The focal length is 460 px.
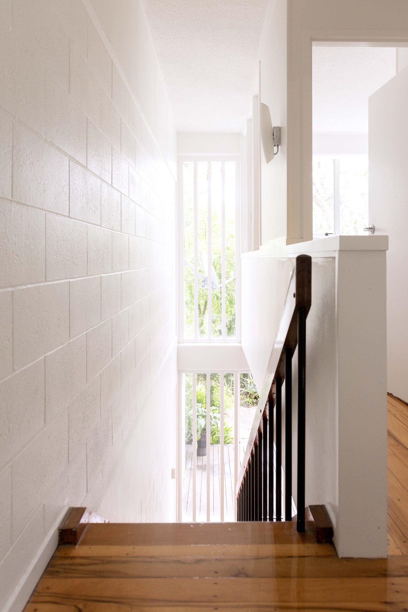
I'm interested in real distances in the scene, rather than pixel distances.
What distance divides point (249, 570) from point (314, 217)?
190 inches

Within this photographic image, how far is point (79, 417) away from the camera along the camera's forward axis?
1.34 metres

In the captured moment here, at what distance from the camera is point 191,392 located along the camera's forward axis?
5.73 metres

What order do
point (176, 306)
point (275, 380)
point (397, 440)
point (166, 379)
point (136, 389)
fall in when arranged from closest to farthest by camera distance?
point (275, 380) < point (397, 440) < point (136, 389) < point (166, 379) < point (176, 306)

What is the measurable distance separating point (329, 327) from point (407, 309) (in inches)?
67.1

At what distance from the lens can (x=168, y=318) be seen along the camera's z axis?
165 inches

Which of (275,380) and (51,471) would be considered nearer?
(51,471)

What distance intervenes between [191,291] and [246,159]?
1613mm

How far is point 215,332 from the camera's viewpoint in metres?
5.52

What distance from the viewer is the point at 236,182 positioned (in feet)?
17.6

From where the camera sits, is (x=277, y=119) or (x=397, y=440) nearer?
(x=397, y=440)

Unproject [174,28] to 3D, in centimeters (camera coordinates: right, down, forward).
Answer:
(-18, -174, 292)

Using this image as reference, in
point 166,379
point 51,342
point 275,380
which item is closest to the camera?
point 51,342

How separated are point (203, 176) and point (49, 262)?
180 inches

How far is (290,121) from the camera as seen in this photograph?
7.73 ft

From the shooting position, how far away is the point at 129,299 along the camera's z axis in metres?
2.16

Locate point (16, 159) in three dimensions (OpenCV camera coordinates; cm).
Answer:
(-37, -29, 92)

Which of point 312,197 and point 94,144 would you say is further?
point 312,197

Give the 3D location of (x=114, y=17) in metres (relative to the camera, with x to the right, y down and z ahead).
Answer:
(-0.35, -1.14, 1.84)

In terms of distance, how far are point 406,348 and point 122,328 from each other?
5.29 ft

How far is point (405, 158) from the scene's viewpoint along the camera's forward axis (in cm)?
263

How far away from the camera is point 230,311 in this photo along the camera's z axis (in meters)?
5.52

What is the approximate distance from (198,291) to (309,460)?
427cm
